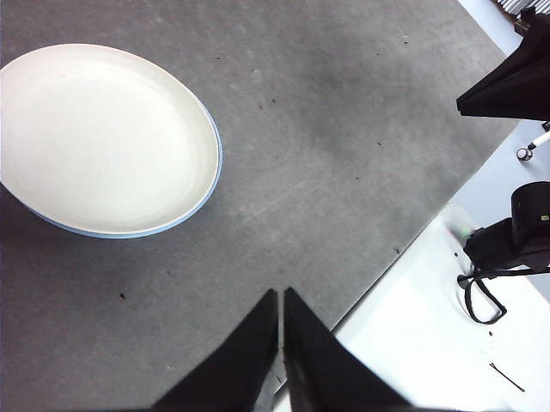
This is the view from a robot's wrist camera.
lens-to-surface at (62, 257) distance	32.8 cm
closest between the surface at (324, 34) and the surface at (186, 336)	the surface at (186, 336)
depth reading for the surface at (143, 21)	46.9 cm
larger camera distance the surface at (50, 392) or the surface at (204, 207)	the surface at (204, 207)
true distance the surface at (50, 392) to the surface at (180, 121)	25.0 cm
